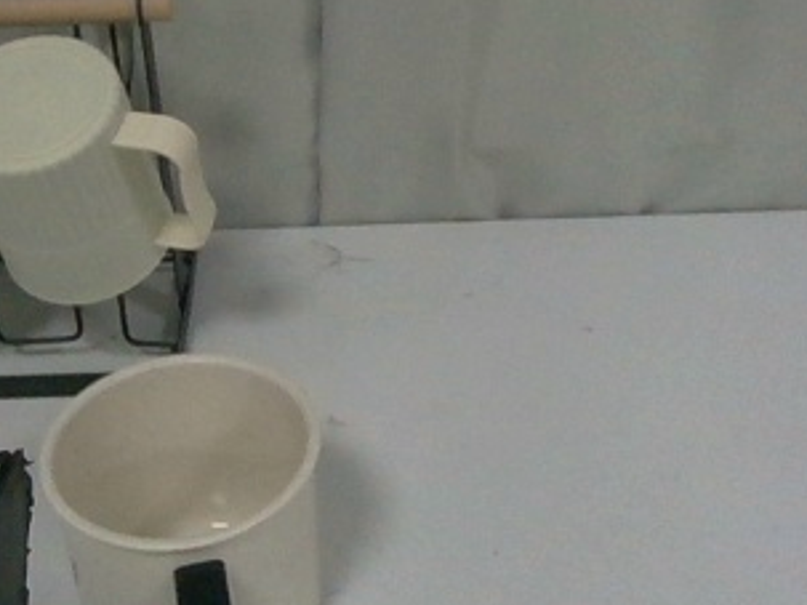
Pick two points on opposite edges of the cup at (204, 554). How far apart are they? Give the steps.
True size ~ 8.7 cm
Opposite edges: (70, 554), (320, 554)
Size in the image = 320 - 70 = 250 px
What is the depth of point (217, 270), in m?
0.60
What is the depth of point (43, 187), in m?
0.42
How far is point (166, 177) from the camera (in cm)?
47.1
